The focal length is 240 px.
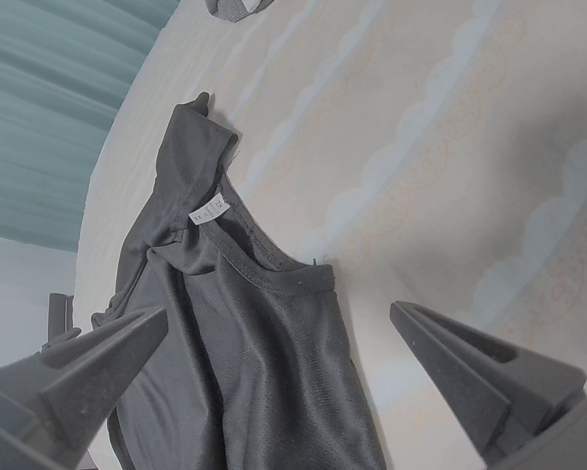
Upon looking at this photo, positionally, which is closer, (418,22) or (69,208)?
(418,22)

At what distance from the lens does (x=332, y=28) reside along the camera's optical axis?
140 millimetres

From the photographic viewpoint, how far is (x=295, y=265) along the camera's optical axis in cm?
13.8

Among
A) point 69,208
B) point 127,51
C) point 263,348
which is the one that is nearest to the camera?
point 263,348

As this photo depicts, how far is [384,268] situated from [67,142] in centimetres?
193.6

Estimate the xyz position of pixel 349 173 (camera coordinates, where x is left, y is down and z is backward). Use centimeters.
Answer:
(-3.0, -3.1, -12.4)

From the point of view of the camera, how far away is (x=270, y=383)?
12.3 centimetres

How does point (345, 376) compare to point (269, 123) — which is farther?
point (269, 123)

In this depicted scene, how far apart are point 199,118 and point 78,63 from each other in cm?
150.5

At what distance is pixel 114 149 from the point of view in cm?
67.2

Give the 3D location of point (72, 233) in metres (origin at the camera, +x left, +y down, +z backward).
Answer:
(2.000, 0.079, -1.735)

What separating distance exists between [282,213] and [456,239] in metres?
0.095

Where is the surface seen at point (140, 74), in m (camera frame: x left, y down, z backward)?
(0.650, -0.658, -0.767)

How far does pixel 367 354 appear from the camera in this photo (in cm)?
10.7

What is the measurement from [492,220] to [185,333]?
0.216m

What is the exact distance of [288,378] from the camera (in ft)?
0.410

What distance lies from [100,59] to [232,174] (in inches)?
59.81

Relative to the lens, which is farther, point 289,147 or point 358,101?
point 289,147

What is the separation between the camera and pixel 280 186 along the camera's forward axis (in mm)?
154

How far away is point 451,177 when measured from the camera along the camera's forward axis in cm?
9.2

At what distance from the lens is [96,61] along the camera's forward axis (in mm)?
876

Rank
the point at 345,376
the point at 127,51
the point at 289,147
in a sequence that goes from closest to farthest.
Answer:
the point at 345,376 → the point at 289,147 → the point at 127,51

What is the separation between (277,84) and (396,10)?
10.3cm
